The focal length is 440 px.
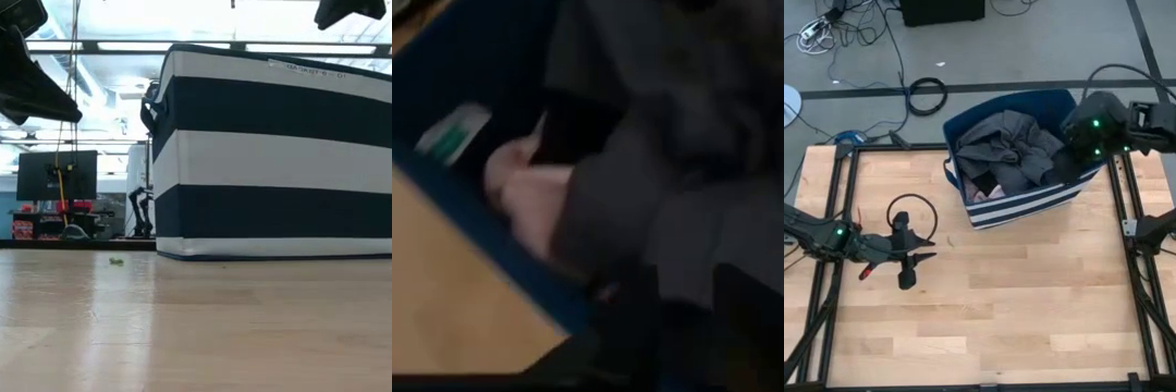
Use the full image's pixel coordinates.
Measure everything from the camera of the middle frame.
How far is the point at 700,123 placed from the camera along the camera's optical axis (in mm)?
238

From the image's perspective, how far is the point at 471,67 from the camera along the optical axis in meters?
0.295

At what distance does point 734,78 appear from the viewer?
0.238 meters

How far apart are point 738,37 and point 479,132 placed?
0.614ft

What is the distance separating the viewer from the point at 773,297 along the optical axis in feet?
0.261

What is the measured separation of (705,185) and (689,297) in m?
0.074

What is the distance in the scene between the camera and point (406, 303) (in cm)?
50.4

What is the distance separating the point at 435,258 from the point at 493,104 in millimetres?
258

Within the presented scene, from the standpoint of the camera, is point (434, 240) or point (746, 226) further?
point (434, 240)

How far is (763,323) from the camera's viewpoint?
0.224ft

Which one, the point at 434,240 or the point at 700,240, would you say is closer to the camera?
the point at 700,240

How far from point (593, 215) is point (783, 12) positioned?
5.79 inches

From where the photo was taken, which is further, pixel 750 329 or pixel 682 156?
pixel 682 156

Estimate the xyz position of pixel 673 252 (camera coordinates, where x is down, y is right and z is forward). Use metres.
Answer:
(0.028, 0.042, 0.212)

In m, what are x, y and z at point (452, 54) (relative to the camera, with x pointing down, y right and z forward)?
(-0.086, -0.082, 0.281)

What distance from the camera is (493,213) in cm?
29.3

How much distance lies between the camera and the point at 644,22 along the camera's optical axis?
10.34 inches

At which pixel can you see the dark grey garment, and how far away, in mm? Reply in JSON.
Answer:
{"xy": [776, 160], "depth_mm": 249}
